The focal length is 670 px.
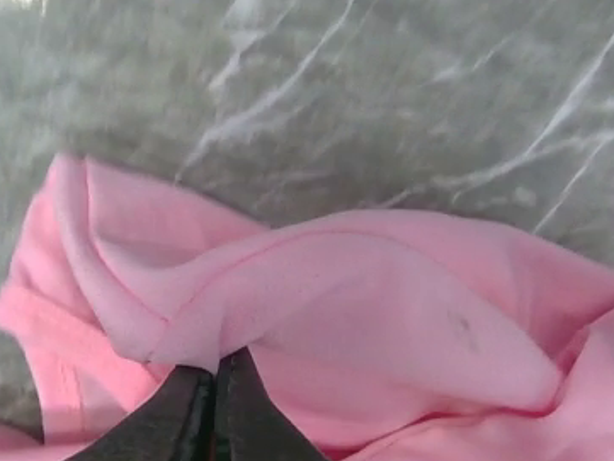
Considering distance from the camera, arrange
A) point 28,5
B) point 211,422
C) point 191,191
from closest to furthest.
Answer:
point 211,422 → point 28,5 → point 191,191

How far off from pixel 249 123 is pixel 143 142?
0.103 feet

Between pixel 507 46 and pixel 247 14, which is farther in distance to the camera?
pixel 507 46

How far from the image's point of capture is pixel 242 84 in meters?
0.196

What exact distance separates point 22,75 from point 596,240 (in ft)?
0.636

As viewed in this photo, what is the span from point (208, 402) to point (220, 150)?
10.9cm

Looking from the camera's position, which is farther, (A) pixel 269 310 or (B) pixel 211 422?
(A) pixel 269 310

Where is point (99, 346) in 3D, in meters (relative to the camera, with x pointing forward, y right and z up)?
(0.188, -0.060, -0.034)

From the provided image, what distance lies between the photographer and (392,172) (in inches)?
8.46

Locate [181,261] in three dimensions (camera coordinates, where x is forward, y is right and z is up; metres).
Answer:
(0.184, -0.035, -0.009)

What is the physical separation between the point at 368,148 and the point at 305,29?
4.0cm

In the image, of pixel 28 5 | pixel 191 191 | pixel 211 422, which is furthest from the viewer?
pixel 191 191

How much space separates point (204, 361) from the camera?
124mm

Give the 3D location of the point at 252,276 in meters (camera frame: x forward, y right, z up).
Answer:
(0.174, -0.014, -0.012)

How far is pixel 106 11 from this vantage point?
0.181 metres

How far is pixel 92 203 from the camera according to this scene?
0.603 ft

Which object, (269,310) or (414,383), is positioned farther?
(414,383)

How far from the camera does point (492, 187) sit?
22.6 centimetres

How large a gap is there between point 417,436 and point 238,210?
89mm

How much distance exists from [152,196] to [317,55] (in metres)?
0.063

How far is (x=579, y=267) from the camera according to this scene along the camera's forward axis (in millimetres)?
229

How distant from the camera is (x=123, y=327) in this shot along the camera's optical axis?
0.177 m

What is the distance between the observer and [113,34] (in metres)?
0.183
